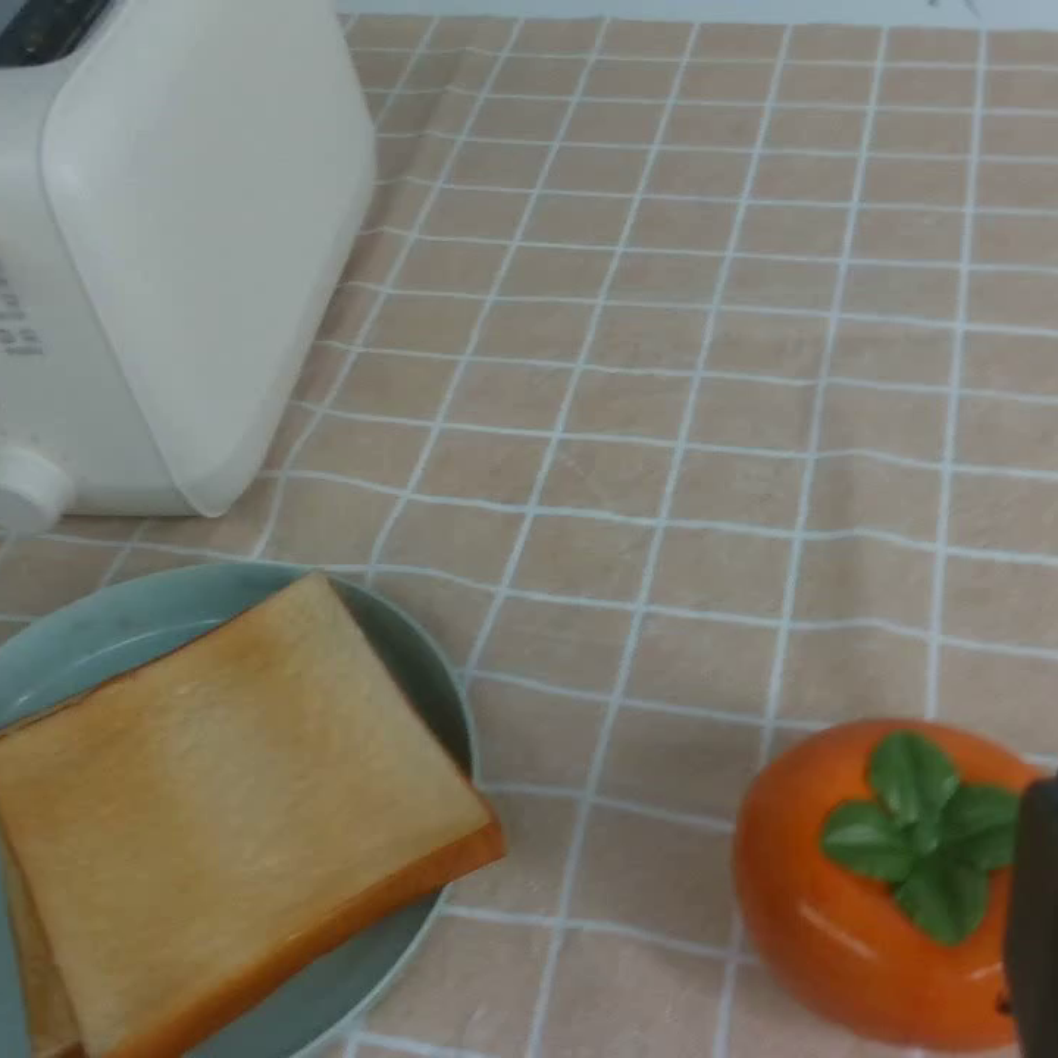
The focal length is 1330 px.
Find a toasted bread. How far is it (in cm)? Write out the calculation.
Location: (237, 805)
Endpoints: (15, 930), (423, 723)
Size in the image = √((423 − 15)² + (930 − 723)²) = 458 px
Physical size ≈ 11.9 cm
Depth = focal length × physical size / size in the image = 1330 × 11.9 / 458 = 34.6 cm
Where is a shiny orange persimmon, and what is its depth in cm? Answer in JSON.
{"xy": [910, 989], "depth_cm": 29.6}
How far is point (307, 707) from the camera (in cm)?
38.4
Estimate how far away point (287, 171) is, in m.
0.490
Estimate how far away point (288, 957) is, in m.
0.336
